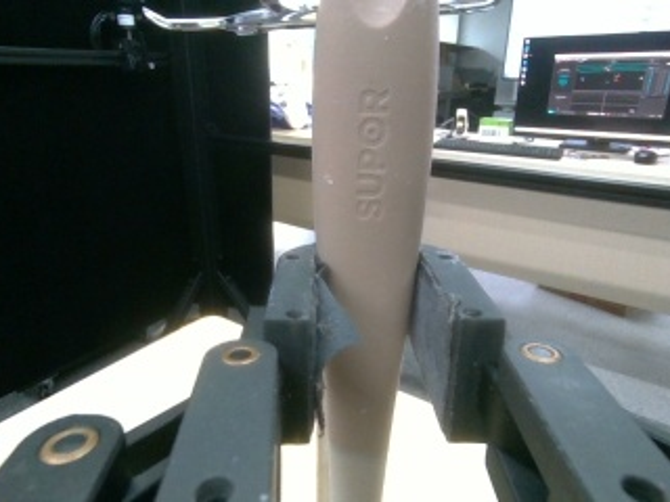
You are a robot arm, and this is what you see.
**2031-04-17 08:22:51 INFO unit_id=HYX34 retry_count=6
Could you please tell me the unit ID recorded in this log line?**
HYX34

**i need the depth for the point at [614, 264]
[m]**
Somewhere near 1.45 m.

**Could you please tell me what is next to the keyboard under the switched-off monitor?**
The monitor is actually on; a mouse is nearby.

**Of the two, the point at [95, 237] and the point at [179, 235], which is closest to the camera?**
The point at [95, 237], I think.

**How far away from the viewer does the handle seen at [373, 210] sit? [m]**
Depth: 0.09 m.

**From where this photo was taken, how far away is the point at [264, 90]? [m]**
Looks like 1.34 m.

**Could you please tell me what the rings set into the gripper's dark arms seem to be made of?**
Brass-coloured metal

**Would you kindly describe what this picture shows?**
A dark two-fingered gripper holds an upright beige handle, with a desk, a monitor and a dark panel in the background.

